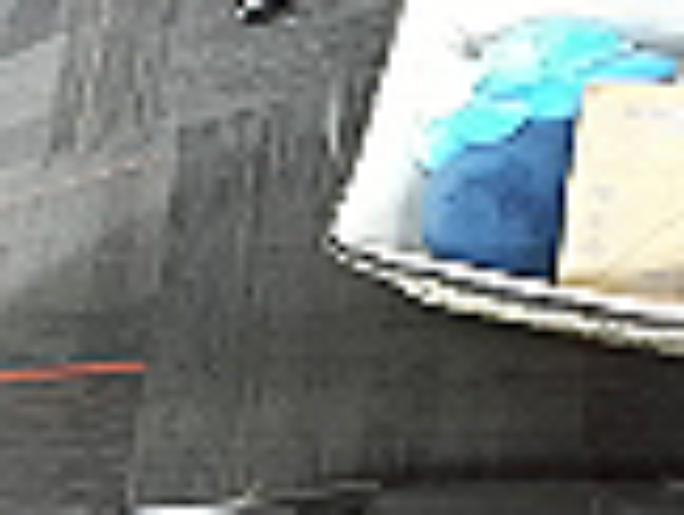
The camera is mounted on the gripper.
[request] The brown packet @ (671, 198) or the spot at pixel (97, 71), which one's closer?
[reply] The brown packet @ (671, 198)
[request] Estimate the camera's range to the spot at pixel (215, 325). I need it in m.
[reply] Around 1.001 meters
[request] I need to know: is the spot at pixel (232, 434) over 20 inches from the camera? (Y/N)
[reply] Y
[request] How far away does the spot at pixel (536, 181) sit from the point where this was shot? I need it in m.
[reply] Around 0.612 meters
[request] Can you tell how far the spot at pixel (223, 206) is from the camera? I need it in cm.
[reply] Around 105.8 centimeters
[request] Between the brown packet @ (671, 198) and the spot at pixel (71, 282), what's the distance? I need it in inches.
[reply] Around 37.8 inches
